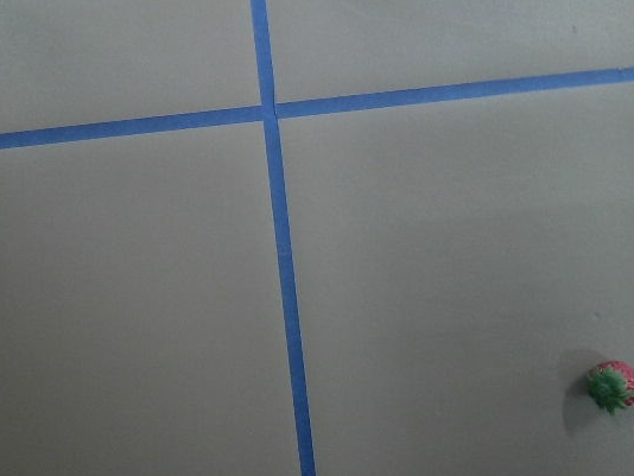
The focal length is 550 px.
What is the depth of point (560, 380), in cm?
37.6
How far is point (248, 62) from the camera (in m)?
0.361
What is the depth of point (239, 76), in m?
0.362
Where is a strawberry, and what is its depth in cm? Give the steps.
Pixel: (612, 379)
Endpoints: (610, 361), (610, 412)
Span in pixels = 412 - 361 = 51 px
Real span ≈ 3.2 cm
Distance from the camera = focal length · real span / span in pixels = 550 · 3.2 / 51 = 34.5 cm
